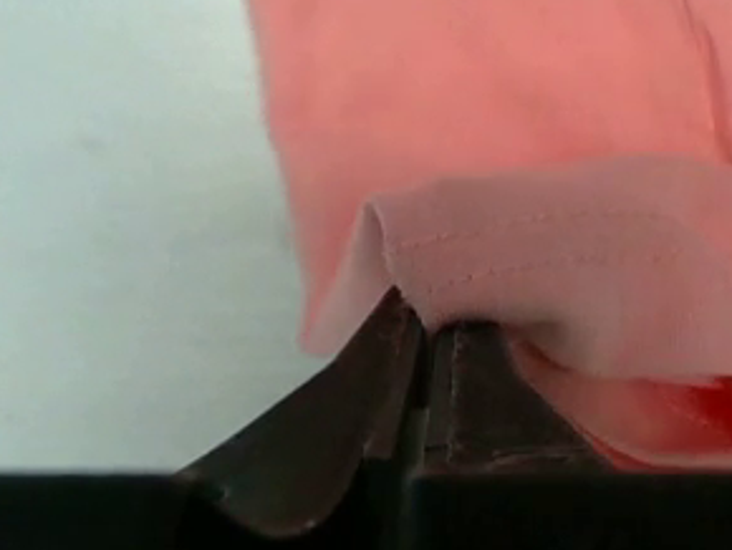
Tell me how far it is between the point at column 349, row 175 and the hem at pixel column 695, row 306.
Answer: Straight line: 95 millimeters.
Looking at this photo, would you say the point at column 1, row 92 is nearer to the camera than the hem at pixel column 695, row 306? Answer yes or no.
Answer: No.
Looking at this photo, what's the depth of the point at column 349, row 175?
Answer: About 222 millimeters from the camera.
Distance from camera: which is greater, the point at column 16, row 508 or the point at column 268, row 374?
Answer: Looks like the point at column 268, row 374.
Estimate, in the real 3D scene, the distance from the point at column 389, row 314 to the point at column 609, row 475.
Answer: roughly 97 millimeters
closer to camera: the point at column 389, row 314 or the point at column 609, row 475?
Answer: The point at column 609, row 475 is in front.
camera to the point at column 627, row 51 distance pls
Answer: The depth is 209 millimeters.
